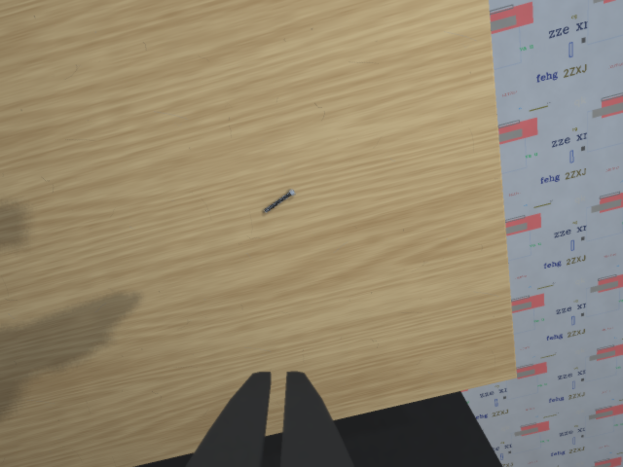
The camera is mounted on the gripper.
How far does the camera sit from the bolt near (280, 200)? 32.3 cm
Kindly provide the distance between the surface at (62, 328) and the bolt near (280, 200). 24.4 cm
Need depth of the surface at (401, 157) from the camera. 32.0 cm
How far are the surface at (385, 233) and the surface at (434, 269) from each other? 6.2 cm
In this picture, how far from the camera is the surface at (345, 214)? 33.5 cm
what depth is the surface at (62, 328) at 36.2 cm
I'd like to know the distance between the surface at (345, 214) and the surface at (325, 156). 5.4 cm
